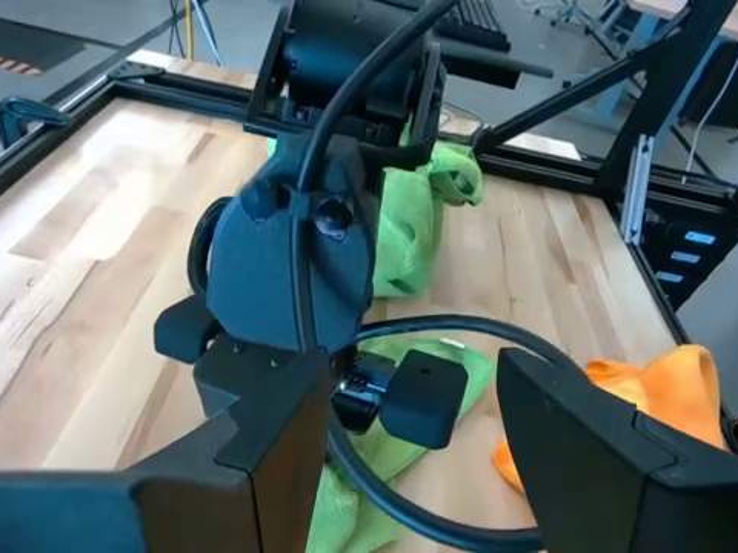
Query: gripper needs to line up with the lime green microfiber towel at (354, 529) — move left or right?
(A) right
(B) left
Result: B
Query: Toward the lime green microfiber towel at (354, 529): must the orange towel at (671, 390) shift left or right in the frame?
(A) left
(B) right
Result: A
Query: Against the orange towel at (671, 390), is the lime green microfiber towel at (354, 529) down or up in the picture?
(A) down
(B) up
Result: A
